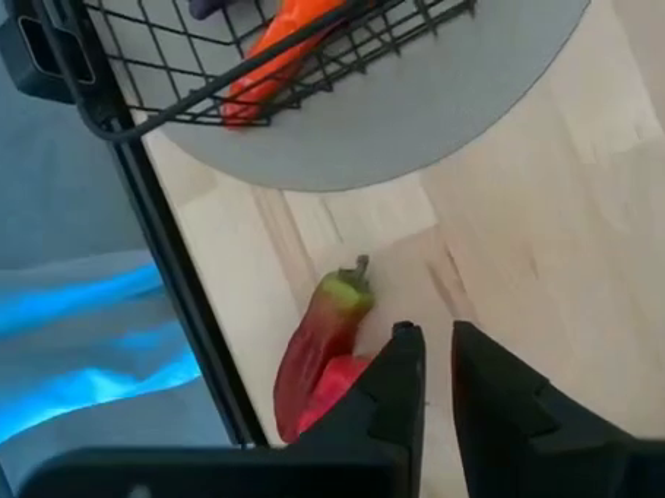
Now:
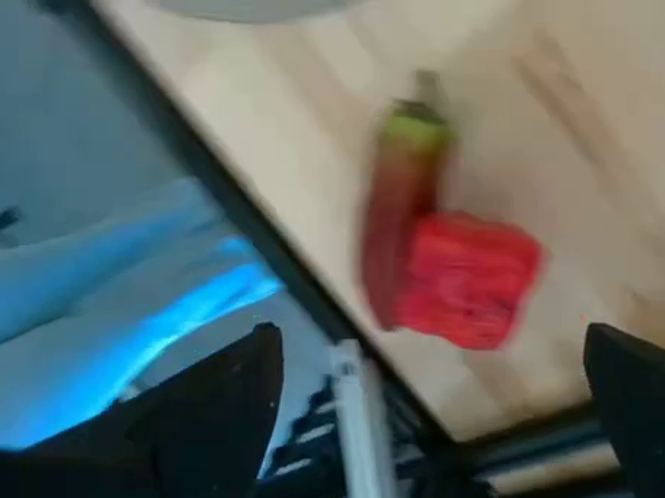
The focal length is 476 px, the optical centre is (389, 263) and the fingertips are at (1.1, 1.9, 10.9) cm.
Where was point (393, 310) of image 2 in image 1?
[296, 421]
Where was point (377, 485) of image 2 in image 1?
out of view
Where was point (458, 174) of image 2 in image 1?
[368, 330]
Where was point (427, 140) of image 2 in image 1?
[352, 302]
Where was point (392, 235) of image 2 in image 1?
[309, 364]
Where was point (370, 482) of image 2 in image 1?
out of view
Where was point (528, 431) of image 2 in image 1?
out of view
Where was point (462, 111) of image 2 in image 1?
[383, 287]
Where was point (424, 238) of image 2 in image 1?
[331, 373]
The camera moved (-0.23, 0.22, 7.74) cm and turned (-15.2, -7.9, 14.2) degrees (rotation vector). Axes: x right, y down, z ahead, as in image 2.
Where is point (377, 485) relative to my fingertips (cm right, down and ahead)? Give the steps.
Match in image 1: out of view, so can't triangulate
Depth ≈ 27.6 cm
Right of the camera = (x - centre x) × depth / focal length = (377 - 389) × 27.6 / 476 = -0.7 cm
Down from the camera = (y - centre y) × depth / focal length = (485 - 263) × 27.6 / 476 = 12.9 cm
Offset = (right, down, depth) - fingertips = (-0.7, 12.9, 27.6) - (1.1, 1.9, 10.9) = (-1.8, 11.0, 16.7) cm
Between the fingers? no
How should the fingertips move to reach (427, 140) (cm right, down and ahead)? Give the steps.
Match in image 1: (352, 302)
Lens distortion: small
Without the rotation = (352, 302) rotated by (15.2, 7.9, -14.2) degrees = (412, 176)
Shift in y = 176 - 140 = 36 px
Pixels from centre = 176 - 263 = -87 px
Depth = (focal length × move down - pixels from centre × move ahead) / shift = (476 × 0.22 - (-87) × 7.74) / 36 = (104.72 - (-673.38)) / 36 = 778.1 / 36 = 21.6 cm
Right of the camera = (x - centre x) × depth / focal length = (427 - 389) × 21.6 / 476 = 1.7 cm
Down from the camera = (y - centre y) × depth / focal length = (140 - 263) × 21.6 / 476 = -5.6 cm
Offset = (right, down, depth) - fingertips = (1.7, -5.6, 21.6) - (1.1, 1.9, 10.9) = (0.6, -7.5, 10.7) cm
Between the fingers? no
